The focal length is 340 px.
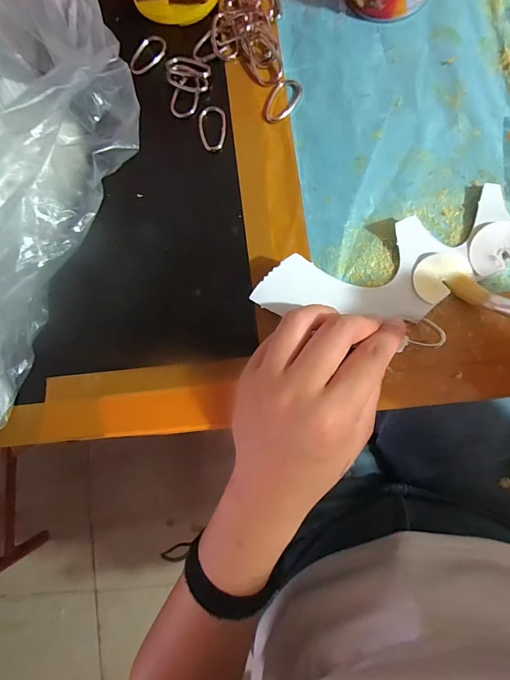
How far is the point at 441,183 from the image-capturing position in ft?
0.730

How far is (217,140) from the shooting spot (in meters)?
0.244

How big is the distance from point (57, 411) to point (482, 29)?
40.4 cm

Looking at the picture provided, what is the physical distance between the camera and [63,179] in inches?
8.50

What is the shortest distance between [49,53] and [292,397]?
251mm

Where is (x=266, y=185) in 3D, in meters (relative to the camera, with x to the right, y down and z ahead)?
(0.008, -0.109, 0.237)

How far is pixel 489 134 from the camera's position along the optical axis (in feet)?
0.729

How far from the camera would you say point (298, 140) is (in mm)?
237

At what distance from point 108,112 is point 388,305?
20.6 centimetres

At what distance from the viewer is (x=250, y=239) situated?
0.771 ft

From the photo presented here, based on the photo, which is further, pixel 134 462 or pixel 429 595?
pixel 134 462

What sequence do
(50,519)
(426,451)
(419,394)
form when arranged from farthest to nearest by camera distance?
(50,519)
(426,451)
(419,394)

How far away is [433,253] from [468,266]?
0.023m

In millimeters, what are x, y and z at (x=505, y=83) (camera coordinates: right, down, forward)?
(168, -172, 225)

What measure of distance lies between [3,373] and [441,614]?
35.5 centimetres

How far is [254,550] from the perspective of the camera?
0.211m

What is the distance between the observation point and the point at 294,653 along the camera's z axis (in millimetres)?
275

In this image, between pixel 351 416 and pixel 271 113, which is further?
pixel 271 113

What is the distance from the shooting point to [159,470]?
3.242 feet

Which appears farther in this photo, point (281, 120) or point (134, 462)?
point (134, 462)

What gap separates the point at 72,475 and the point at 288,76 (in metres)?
0.958

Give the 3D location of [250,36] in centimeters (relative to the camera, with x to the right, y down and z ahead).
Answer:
(-0.3, -22.1, 24.4)

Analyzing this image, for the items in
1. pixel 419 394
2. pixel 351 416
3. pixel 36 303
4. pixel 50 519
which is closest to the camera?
pixel 351 416
